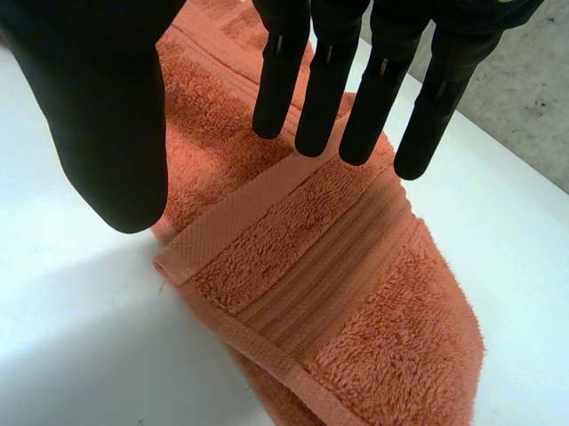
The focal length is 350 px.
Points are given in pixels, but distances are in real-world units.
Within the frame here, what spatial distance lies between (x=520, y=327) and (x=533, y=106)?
1.461 ft

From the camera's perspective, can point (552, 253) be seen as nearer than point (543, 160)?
Yes

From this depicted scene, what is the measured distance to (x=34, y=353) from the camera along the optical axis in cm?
12.4

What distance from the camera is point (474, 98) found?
0.58 meters

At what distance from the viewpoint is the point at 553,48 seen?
1.618 feet

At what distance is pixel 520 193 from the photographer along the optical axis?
0.41 metres

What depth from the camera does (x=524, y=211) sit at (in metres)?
0.37

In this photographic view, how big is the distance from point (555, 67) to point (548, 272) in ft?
1.21

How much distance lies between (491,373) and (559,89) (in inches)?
19.59

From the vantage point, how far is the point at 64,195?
16.3cm

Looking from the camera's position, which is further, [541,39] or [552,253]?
[541,39]

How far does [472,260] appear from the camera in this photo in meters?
0.26

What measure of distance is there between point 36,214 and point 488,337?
0.820 ft

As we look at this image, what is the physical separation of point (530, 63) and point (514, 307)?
45.4cm

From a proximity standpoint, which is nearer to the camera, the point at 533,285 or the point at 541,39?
the point at 533,285

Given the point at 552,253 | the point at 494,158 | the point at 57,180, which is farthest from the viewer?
the point at 494,158

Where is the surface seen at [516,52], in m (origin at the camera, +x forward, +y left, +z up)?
(0.527, -0.357, 0.240)

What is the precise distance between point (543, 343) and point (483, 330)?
2.00 inches

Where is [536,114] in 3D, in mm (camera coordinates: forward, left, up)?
(528, -388, 146)

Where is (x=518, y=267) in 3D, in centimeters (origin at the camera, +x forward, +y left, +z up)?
(27.6, -18.9, -4.6)

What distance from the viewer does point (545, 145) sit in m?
0.53

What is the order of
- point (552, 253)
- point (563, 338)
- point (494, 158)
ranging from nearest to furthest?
point (563, 338)
point (552, 253)
point (494, 158)

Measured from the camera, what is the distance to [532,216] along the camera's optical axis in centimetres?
37.4
